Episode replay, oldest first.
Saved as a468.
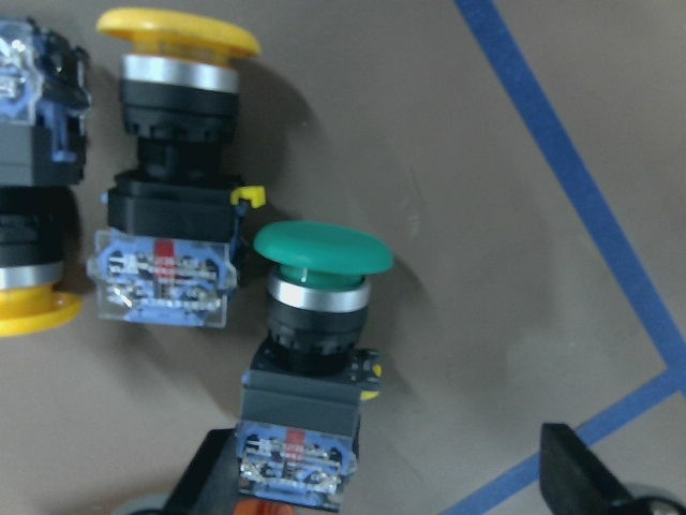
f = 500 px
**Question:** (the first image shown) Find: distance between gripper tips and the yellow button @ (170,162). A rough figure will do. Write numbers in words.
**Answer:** Eleven centimetres.

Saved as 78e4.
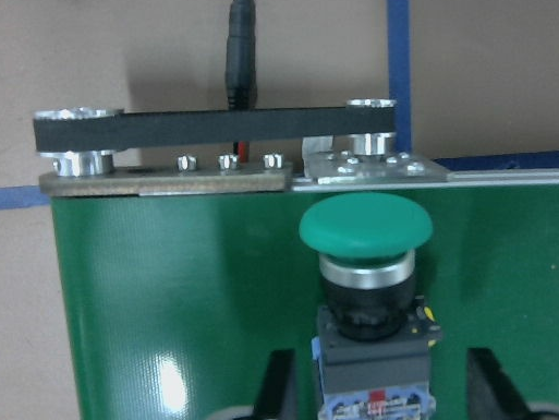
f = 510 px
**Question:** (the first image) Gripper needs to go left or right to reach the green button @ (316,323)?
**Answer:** Left.

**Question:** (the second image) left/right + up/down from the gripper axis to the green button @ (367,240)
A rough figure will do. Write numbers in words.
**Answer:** Zero centimetres to the left / five centimetres up.

